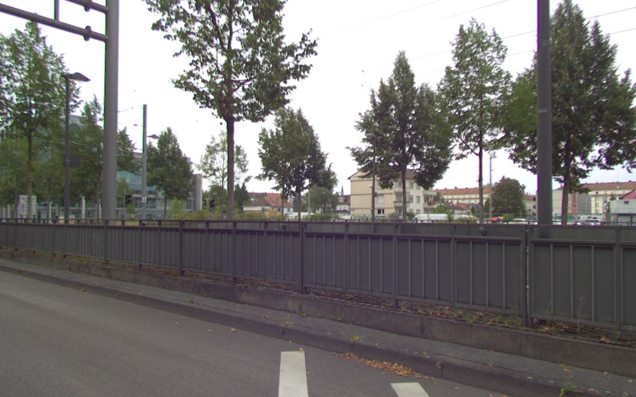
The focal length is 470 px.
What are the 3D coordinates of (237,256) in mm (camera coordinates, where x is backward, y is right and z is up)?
(-7087, -1228, -858)

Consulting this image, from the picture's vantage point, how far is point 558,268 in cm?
427

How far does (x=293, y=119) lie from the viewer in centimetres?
2324

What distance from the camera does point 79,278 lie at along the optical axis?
31.6 ft

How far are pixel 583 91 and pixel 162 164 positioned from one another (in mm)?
40507

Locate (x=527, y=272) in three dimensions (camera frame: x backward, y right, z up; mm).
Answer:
(-4388, 1940, -674)

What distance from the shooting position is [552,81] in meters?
4.45

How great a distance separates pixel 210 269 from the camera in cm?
750

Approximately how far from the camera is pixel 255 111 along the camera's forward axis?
806 centimetres

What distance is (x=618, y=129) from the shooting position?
2439cm

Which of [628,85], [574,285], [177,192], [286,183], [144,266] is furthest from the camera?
[177,192]

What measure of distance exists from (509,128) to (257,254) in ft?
41.5

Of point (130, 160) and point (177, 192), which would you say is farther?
point (177, 192)

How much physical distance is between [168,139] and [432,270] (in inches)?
1979

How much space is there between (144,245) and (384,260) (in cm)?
535

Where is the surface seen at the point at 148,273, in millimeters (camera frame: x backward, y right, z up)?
(-8608, -3157, -1352)

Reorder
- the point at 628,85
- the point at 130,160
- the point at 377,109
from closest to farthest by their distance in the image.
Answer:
the point at 628,85
the point at 377,109
the point at 130,160

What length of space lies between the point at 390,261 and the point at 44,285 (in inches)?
319

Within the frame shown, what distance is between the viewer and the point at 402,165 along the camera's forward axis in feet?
105

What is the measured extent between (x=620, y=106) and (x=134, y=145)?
3378 centimetres

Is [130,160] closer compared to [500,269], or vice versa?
[500,269]

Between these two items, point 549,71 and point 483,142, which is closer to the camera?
point 549,71

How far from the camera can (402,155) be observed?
32.0 metres
